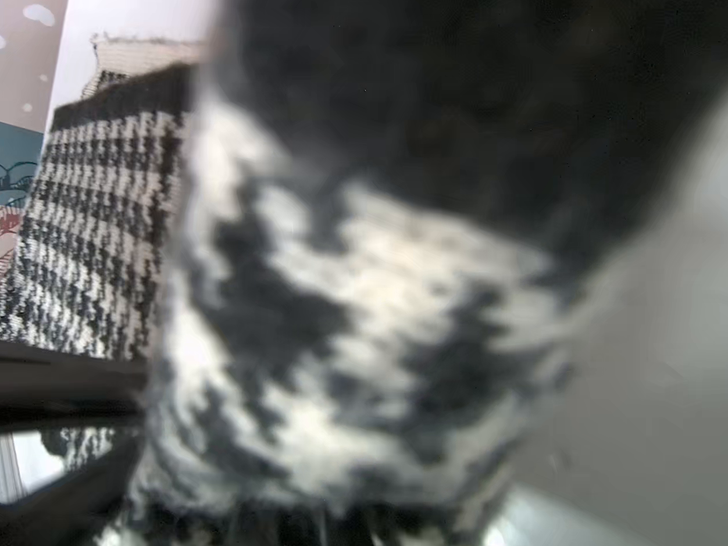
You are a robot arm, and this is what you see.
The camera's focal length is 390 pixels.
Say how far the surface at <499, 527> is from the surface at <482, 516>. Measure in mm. 3
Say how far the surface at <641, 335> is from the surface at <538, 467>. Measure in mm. 28
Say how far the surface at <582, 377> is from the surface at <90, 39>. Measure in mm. 350
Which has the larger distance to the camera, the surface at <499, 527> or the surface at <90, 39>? surface at <90, 39>
